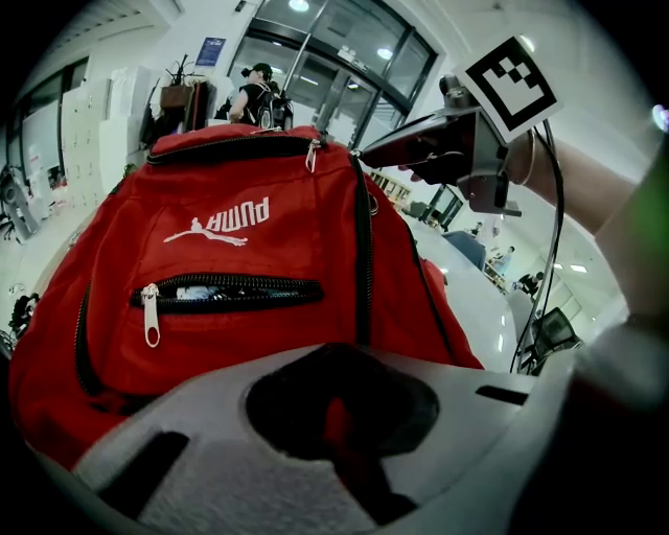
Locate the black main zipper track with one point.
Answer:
[362, 240]

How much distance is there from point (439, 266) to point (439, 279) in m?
0.137

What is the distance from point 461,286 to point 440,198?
6.499 meters

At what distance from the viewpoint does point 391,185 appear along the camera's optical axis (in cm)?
216.0

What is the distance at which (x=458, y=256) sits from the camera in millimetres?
591

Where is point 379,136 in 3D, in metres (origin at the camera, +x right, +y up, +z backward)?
(1.006, 2.903, -2.834)

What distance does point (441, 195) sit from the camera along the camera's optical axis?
195.79 inches

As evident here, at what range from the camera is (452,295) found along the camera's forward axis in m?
0.290

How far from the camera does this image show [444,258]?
18.22 inches

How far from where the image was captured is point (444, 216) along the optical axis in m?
5.822

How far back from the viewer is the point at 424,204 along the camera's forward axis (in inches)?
122.74

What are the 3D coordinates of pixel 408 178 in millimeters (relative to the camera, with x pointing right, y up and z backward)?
(1893, 2296, -3533)

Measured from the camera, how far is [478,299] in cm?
33.8
